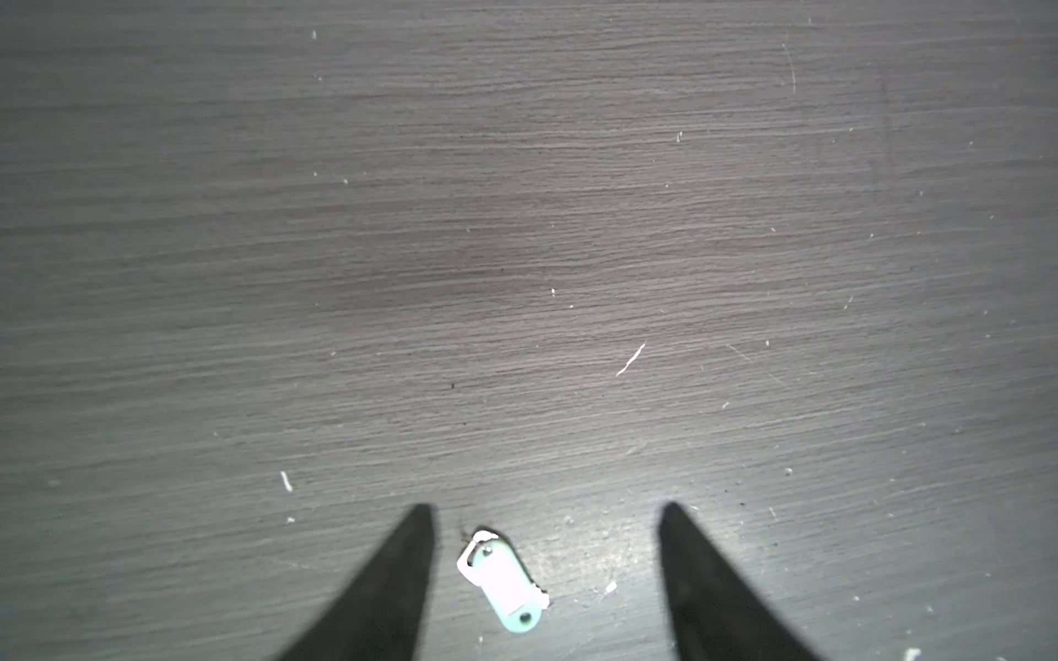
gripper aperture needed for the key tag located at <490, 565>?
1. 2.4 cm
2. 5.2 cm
1.
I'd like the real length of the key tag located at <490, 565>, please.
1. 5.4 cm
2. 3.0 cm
1.
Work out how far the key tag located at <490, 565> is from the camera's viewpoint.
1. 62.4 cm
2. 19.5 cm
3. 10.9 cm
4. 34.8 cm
2.
